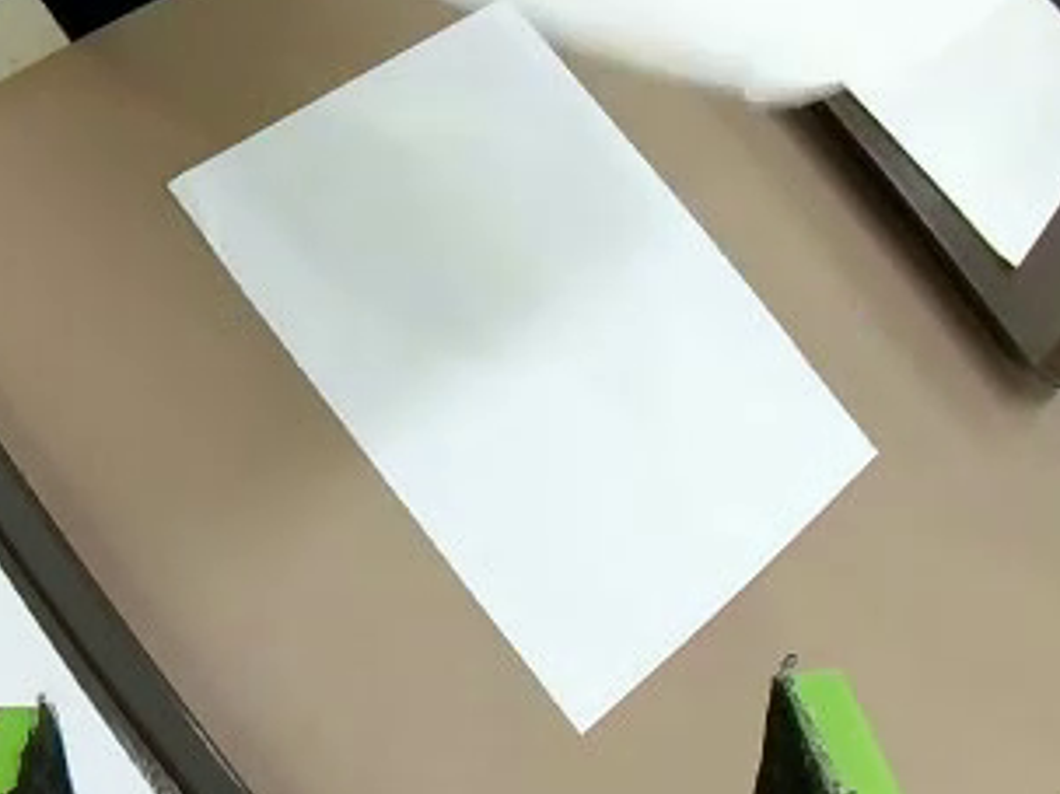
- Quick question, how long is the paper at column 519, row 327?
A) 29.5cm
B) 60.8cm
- A
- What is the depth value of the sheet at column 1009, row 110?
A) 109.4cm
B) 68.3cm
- B
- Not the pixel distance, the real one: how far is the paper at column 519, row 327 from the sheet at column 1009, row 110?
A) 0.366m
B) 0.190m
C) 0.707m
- A
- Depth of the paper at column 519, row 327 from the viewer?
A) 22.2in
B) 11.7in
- A
